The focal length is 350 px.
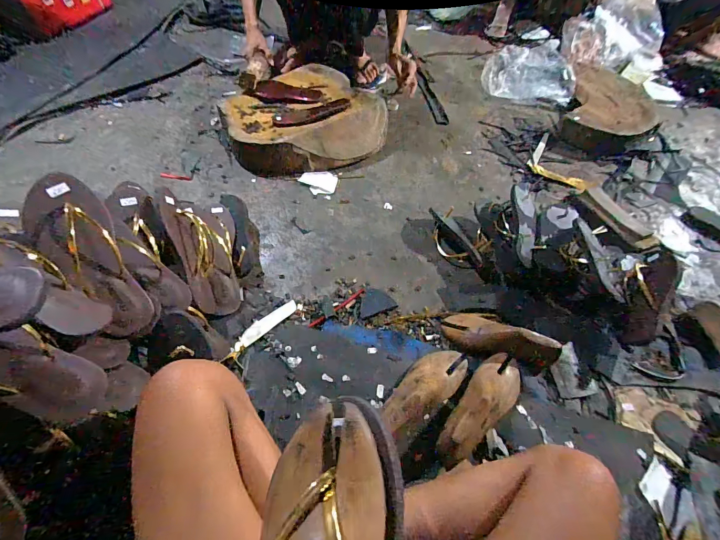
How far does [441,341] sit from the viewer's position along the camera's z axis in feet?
2.429

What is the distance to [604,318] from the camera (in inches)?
28.89

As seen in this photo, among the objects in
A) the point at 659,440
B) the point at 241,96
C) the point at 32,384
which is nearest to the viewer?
the point at 32,384

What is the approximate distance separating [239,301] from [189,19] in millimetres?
1328

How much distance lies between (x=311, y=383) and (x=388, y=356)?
0.158 meters

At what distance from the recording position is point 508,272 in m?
0.803

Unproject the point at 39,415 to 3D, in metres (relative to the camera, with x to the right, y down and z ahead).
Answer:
(-0.367, 0.167, 0.402)

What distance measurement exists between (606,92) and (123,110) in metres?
1.564

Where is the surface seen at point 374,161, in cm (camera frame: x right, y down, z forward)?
(4.4, -31.7, 102.5)

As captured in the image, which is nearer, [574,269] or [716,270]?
[574,269]

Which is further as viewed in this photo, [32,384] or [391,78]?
[391,78]

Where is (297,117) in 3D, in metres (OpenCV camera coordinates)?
(-0.186, -0.451, 1.037)

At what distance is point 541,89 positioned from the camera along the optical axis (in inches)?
48.54

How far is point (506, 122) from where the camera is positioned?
1190 mm

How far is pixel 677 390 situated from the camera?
0.698 meters

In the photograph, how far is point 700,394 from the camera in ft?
2.250

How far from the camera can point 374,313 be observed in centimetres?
77.2

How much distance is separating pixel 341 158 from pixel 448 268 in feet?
1.445

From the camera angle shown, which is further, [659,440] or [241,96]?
[241,96]

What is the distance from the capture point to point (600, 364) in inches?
28.55

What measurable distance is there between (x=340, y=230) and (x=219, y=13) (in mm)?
1199

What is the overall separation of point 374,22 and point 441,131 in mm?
465

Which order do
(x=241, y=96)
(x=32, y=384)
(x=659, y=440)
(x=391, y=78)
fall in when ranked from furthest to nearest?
(x=391, y=78) → (x=241, y=96) → (x=659, y=440) → (x=32, y=384)
